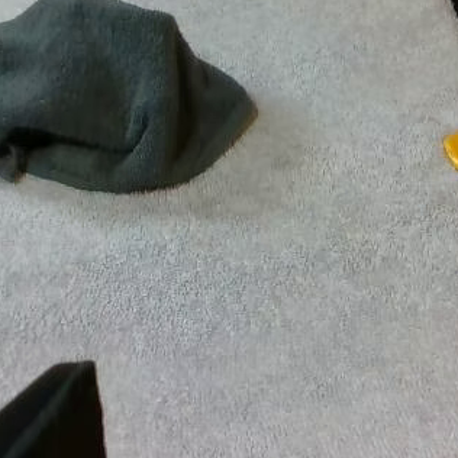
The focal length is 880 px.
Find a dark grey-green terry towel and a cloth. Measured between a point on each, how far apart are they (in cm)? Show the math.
Dark grey-green terry towel: at (87, 94), depth ≈ 46.0 cm
Cloth: at (322, 326), depth ≈ 38.8 cm
Offset in the image plane ≈ 16.3 cm
Depth offset = 46.0 − 38.8 = 7.2 cm
Straight-line distance = √(offset in the image plane² + depth offset²) = √(16.3² + 7.2²) = 17.8 cm
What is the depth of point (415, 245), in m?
0.415
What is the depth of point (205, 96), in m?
0.475
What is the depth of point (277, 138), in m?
0.477
